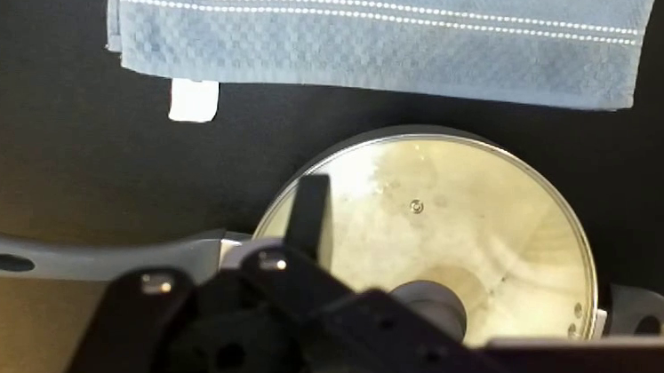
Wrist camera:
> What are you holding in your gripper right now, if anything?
Nothing that I can see
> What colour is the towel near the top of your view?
Light blue
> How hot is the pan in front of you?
I can't tell the pan's temperature from the photo.
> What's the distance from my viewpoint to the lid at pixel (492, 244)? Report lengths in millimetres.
483 millimetres
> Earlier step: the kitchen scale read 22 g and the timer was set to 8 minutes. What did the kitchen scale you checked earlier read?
22 g
